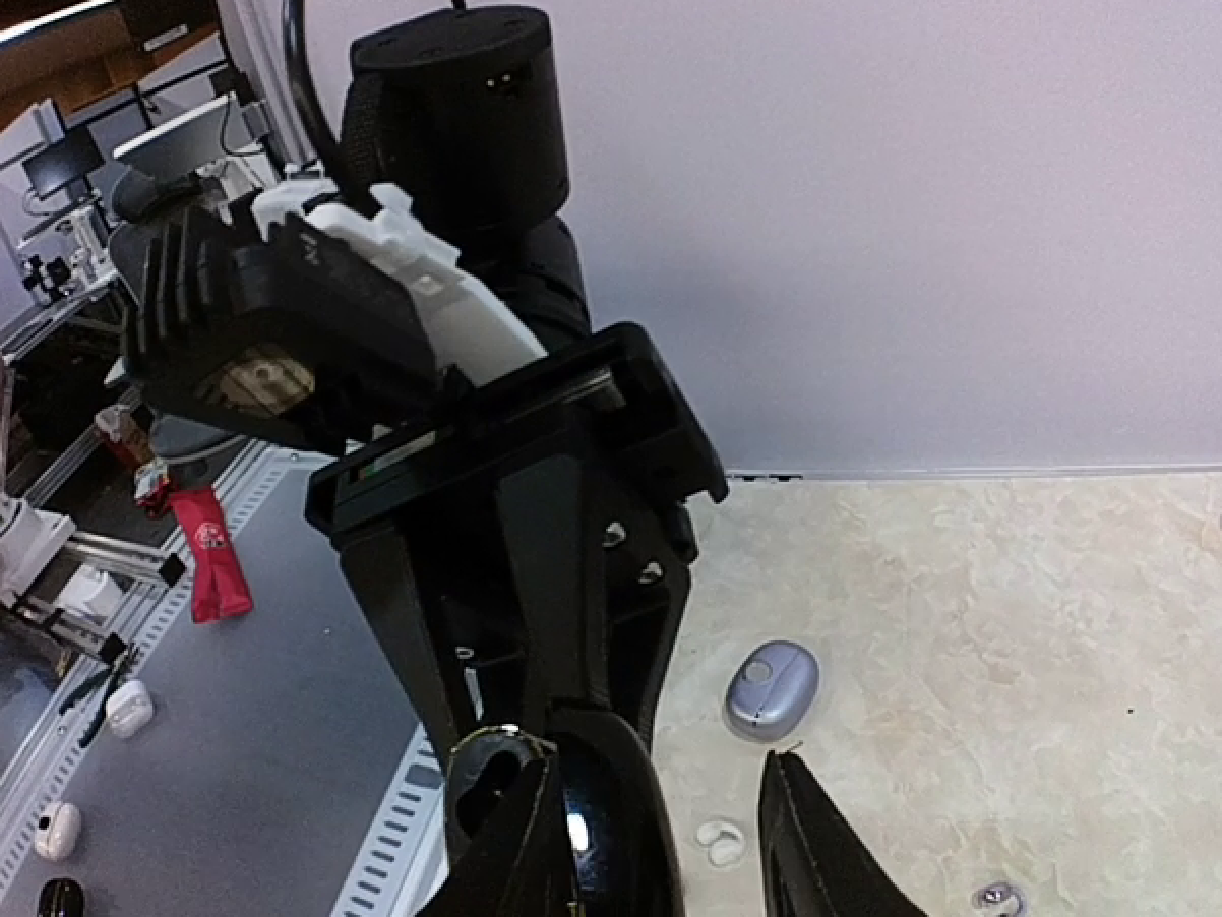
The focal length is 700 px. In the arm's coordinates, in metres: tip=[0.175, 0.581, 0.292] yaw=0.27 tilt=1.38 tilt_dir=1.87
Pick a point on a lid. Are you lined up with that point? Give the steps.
Lid: pixel (608, 842)
Spot straight below the gripper: (673, 810)
Error right in the picture ~ -0.010 m
Error up in the picture ~ -0.006 m
Picture right, in the arm's axes = (cos(yaw), sin(yaw)) = (cos(0.27), sin(0.27)) = (0.964, 0.267)
Picture up, in the arm's axes = (-sin(yaw), cos(yaw)) = (-0.267, 0.964)
Move = error right * picture right + error up * picture up = -0.010 * (0.964, 0.267) + (-0.006) * (-0.267, 0.964) = (-0.008, -0.008) m
Goal = tip + move = (0.175, 0.581) + (-0.008, -0.008) = (0.167, 0.573) m
Distance to move = sqrt((-0.008)**2 + (-0.008)**2) = 0.011 m
Lined up (within 0.02 m)? 0.011 < 0.02, so yes
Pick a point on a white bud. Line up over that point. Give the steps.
White bud: pixel (718, 834)
Spot straight below the gripper: (673, 810)
Error right in the picture ~ -0.020 m (as if seen from straight overhead; perspective puts the point's pixel right of the landing spot)
Error up in the picture ~ 0.095 m (as if seen from straight overhead; perspective puts the point's pixel below the landing spot)
Picture right, in the arm's axes = (cos(yaw), sin(yaw)) = (cos(0.27), sin(0.27)) = (0.964, 0.267)
Picture up, in the arm's axes = (-sin(yaw), cos(yaw)) = (-0.267, 0.964)
Move = error right * picture right + error up * picture up = -0.020 * (0.964, 0.267) + 0.095 * (-0.267, 0.964) = (-0.045, 0.086) m
Goal = tip + move = (0.175, 0.581) + (-0.045, 0.086) = (0.130, 0.667) m
Distance to move = sqrt((-0.045)**2 + 0.086**2) = 0.097 m
Lined up to begin with (within 0.02 m)? 0.097 >= 0.02, so no
